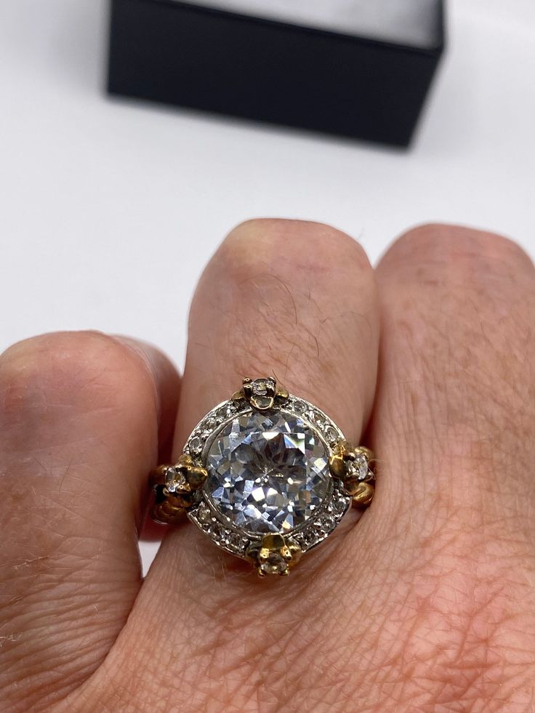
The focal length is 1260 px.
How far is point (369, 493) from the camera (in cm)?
13.0
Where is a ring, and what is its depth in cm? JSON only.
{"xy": [264, 477], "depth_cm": 12.3}
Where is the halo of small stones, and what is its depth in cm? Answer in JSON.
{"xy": [223, 523], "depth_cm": 12.3}
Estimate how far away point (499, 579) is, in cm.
12.6
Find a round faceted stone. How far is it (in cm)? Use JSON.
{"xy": [267, 472], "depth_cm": 12.4}
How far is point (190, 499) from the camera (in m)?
0.124
